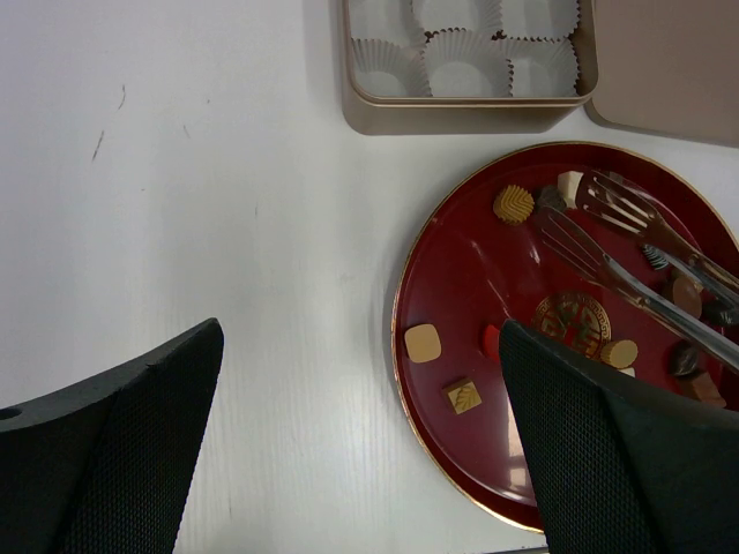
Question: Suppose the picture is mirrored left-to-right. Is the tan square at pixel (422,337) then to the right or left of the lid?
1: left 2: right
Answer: 2

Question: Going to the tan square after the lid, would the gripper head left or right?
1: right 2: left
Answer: 2

